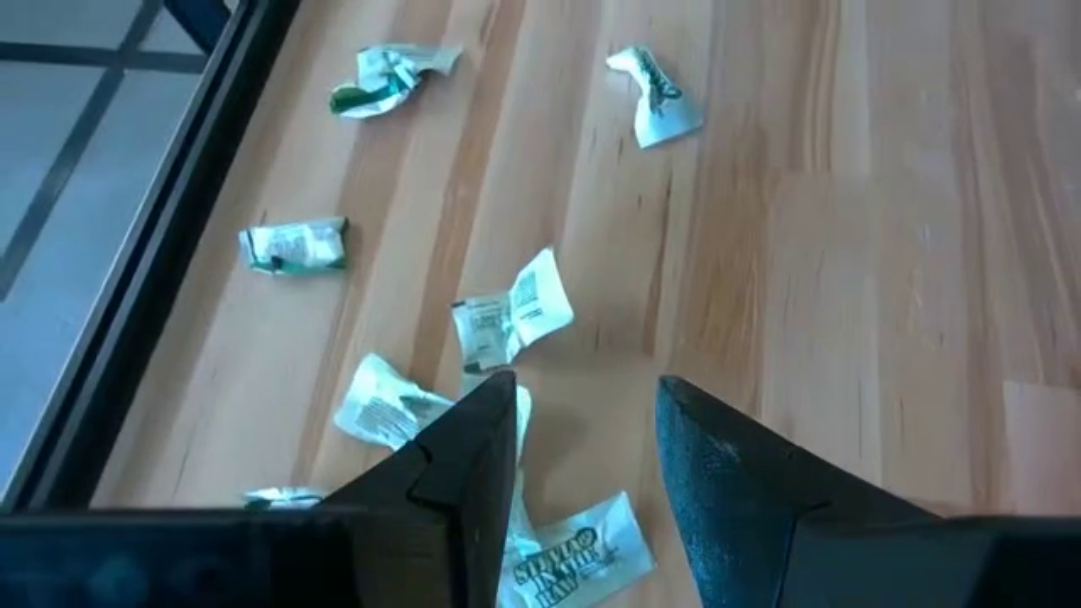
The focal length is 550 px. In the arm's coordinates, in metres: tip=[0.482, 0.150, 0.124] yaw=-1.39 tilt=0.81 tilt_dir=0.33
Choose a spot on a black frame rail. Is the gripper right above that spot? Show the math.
Black frame rail: pixel (65, 458)
Where the gripper would land: (617, 485)
Offset right in the picture ≈ -0.233 m
Offset up in the picture ≈ 0.012 m
Picture right, in the arm's axes = (cos(yaw), sin(yaw)) = (cos(-1.39), sin(-1.39)) = (0.180, -0.984)
Picture up, in the arm's axes = (-sin(yaw), cos(yaw)) = (0.984, 0.180)
Move = offset right × picture right + offset up × picture up = -0.233 × (0.180, -0.984) + 0.012 × (0.984, 0.180) = (-0.030, 0.231) m
Goal = tip + move = (0.482, 0.150) + (-0.030, 0.231) = (0.452, 0.381) m
Distance to move = √((-0.030)² + 0.231²) = 0.233 m
Lined up (within 0.02 m)? 0.233 ≥ 0.02, so no
